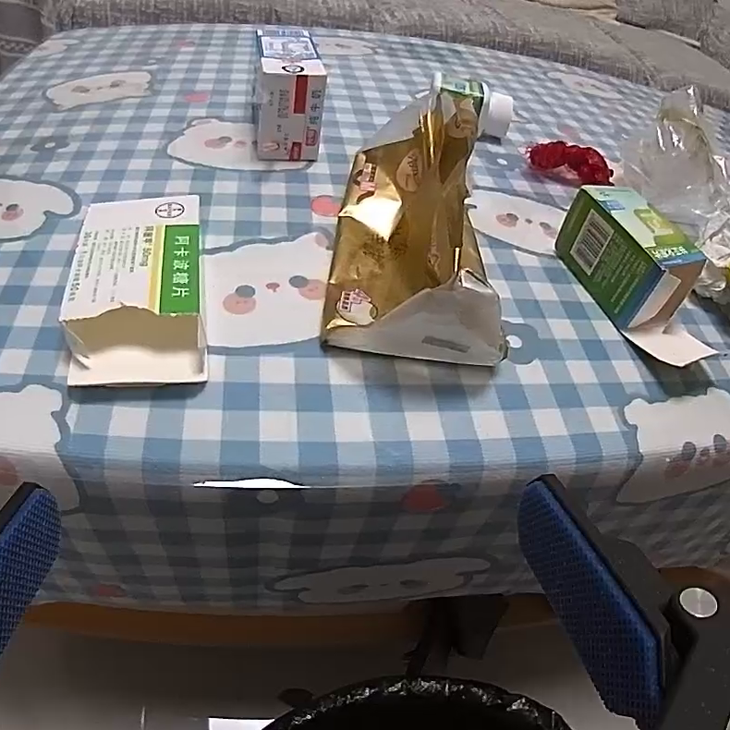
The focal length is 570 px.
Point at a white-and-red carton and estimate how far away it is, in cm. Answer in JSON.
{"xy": [289, 106], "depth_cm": 34.7}
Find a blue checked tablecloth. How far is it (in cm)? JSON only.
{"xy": [200, 439], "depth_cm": 21.8}
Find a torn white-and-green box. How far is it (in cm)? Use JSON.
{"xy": [139, 286], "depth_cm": 24.3}
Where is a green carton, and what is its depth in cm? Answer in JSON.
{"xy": [625, 254], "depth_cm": 26.7}
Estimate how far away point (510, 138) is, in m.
0.44
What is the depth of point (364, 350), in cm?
25.1
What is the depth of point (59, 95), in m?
0.45
